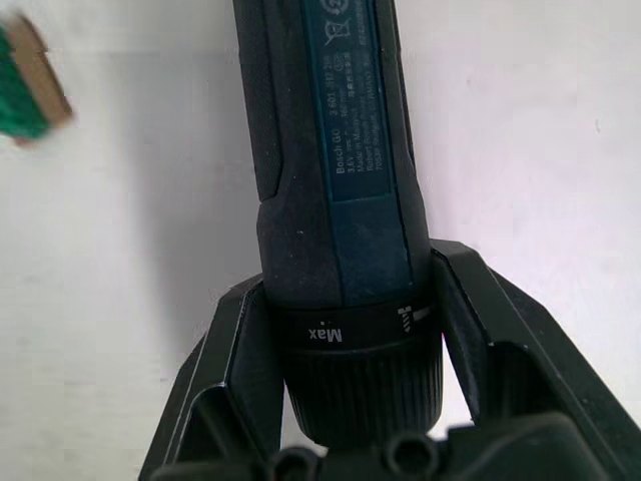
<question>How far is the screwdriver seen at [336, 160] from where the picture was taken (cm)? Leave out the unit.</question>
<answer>7.4</answer>
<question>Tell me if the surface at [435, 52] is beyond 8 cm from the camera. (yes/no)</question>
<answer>Yes</answer>
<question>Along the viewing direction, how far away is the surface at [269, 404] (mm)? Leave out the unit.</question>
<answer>77</answer>
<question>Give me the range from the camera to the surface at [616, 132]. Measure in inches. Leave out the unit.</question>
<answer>4.5</answer>
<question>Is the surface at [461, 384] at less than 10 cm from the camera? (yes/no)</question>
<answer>Yes</answer>
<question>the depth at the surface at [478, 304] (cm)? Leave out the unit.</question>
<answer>6.7</answer>
